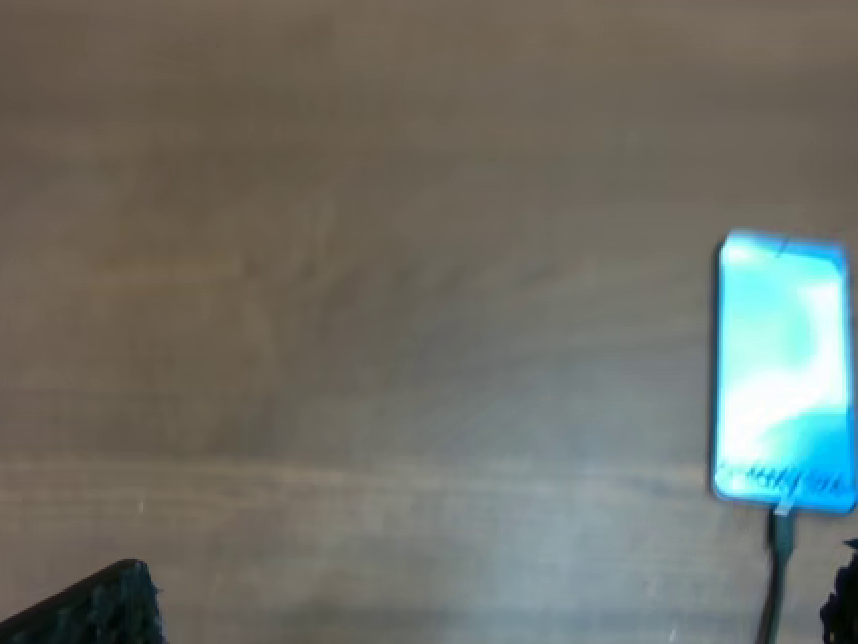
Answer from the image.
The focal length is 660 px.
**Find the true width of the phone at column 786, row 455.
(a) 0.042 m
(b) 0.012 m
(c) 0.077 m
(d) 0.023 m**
(c) 0.077 m

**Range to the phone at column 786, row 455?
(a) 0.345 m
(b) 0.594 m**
(a) 0.345 m

